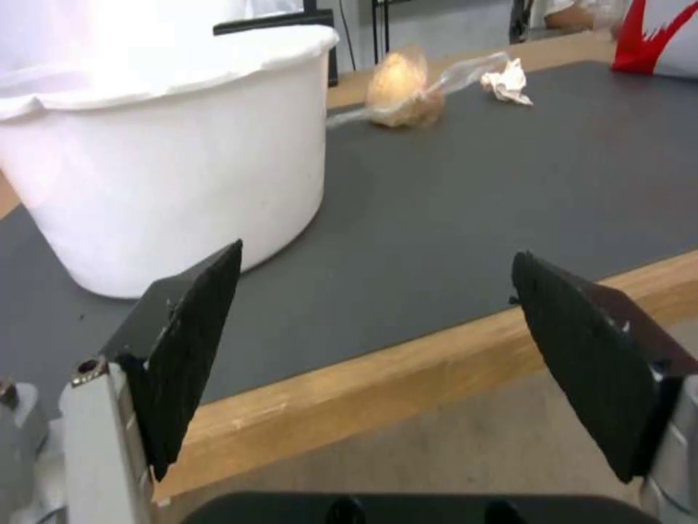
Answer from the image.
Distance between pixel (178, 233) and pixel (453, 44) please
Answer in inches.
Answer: ~132 inches
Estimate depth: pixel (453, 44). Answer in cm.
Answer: ~305 centimeters
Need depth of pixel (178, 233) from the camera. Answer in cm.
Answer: ~19 centimeters
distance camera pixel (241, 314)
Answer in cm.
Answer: ~20 centimeters
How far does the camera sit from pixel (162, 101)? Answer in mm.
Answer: ~152 millimeters
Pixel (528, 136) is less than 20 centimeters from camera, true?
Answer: no
